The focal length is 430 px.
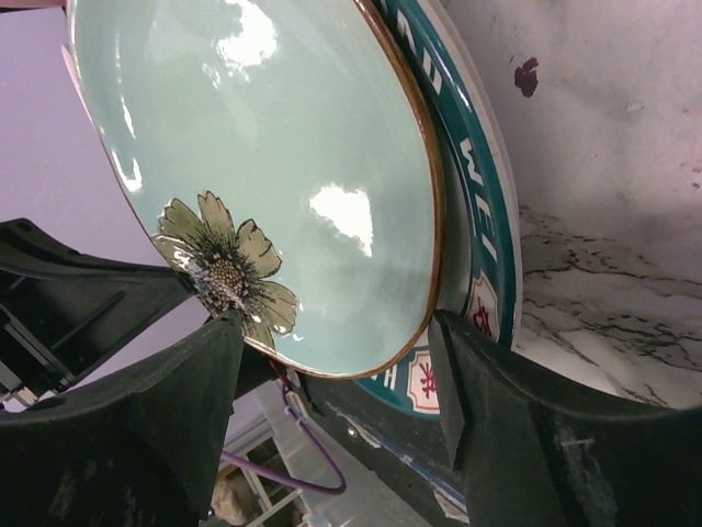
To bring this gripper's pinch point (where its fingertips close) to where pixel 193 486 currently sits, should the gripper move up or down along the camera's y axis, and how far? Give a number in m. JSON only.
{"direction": "down", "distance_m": 0.034}

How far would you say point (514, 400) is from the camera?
0.075m

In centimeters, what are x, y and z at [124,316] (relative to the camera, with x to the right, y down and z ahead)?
(-13.3, 2.9, 24.7)

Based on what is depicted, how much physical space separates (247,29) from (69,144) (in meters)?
0.644

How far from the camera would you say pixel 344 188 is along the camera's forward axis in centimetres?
15.4

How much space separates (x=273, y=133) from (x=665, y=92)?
0.411ft

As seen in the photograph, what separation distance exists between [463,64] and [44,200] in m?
0.728

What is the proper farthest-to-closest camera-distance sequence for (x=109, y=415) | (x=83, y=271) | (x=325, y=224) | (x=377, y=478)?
(x=377, y=478) → (x=83, y=271) → (x=325, y=224) → (x=109, y=415)

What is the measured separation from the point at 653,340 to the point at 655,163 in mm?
51

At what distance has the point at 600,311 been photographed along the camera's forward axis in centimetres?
13.0

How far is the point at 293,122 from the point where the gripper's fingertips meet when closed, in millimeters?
74

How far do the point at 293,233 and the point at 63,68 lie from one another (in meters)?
0.659

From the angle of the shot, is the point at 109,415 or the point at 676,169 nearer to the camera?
the point at 109,415

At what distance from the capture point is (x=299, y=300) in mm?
207

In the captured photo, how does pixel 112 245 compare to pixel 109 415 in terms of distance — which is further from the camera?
pixel 112 245

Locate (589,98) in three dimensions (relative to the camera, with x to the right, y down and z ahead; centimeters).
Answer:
(5.9, -4.2, 10.6)

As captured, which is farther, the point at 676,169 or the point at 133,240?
the point at 133,240

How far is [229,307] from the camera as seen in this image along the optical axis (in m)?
0.244

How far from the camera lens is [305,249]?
7.49 inches

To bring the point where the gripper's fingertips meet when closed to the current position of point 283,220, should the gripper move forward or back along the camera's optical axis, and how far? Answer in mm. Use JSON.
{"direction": "forward", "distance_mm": 42}

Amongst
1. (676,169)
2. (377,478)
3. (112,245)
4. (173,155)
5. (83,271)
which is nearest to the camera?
(676,169)

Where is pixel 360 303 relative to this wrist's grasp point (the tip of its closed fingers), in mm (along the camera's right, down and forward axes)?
(8, -4, 29)

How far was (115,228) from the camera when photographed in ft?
2.250

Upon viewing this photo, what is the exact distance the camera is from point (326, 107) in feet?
0.461

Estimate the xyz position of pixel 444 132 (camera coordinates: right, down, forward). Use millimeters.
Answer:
(23, -34, 110)

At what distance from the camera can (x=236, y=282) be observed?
0.234 meters

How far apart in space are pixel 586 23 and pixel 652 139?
31mm
